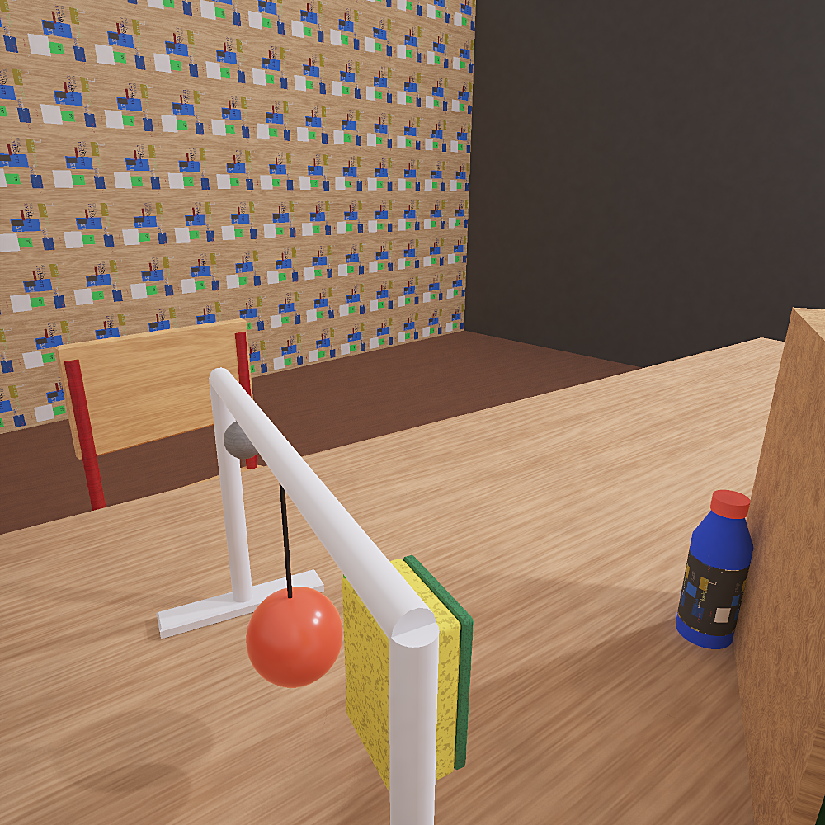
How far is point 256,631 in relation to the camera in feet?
1.33

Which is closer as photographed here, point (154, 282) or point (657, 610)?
point (657, 610)

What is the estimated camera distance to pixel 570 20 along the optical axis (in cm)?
404.6

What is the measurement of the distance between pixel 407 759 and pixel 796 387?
40.9 cm

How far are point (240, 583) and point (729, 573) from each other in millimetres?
451

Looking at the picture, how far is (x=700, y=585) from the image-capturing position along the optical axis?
1.816ft

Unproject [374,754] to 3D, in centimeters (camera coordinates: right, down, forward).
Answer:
(-1.8, 16.4, 29.4)

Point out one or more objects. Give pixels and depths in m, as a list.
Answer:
- ball [294,637]: 0.398 m

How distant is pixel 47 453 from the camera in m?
2.81

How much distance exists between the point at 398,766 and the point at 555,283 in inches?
181.63

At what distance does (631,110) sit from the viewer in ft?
12.81

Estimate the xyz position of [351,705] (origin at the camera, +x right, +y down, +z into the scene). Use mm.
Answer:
(-31, 151, 315)

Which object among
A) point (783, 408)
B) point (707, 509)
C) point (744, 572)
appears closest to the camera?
point (783, 408)

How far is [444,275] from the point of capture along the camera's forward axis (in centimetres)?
500.0

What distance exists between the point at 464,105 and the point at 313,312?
2055 mm

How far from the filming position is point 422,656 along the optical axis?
22.4 centimetres

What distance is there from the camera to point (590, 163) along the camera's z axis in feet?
13.72

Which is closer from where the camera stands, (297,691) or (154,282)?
(297,691)
